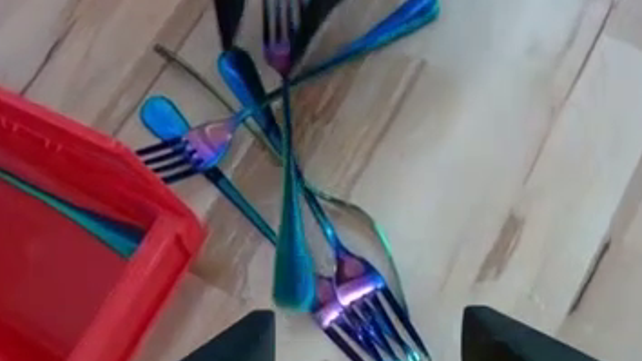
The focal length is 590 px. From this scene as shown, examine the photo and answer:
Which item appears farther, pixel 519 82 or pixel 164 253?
pixel 519 82

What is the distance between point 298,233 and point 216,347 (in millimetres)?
212

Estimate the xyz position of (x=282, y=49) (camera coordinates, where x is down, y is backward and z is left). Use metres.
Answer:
(-0.069, -0.323, 0.021)

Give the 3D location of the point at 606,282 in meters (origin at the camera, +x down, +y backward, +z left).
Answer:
(0.048, -0.272, -0.135)

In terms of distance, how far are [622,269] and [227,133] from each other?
20.9 centimetres

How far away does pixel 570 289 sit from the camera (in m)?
0.273

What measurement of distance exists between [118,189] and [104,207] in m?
0.052

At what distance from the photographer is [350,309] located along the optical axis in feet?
0.904

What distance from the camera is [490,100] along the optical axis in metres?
0.314

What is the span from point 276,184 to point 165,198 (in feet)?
0.264

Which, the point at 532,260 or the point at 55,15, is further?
the point at 55,15

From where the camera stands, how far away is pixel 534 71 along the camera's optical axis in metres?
0.318

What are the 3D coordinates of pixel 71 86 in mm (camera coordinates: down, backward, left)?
(-54, -344, 143)

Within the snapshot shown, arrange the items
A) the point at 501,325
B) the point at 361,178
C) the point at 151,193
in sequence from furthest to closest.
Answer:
the point at 361,178, the point at 151,193, the point at 501,325

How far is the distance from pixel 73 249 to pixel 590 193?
26.4 cm

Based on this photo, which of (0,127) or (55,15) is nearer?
(0,127)

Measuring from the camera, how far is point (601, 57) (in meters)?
0.317

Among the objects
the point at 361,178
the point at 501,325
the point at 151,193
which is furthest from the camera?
the point at 361,178

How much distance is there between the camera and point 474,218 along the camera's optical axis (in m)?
0.290

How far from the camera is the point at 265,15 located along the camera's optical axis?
1.105 feet

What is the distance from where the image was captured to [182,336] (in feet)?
0.927

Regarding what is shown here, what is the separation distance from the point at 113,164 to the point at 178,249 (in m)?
0.054

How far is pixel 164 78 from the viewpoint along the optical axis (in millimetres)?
339
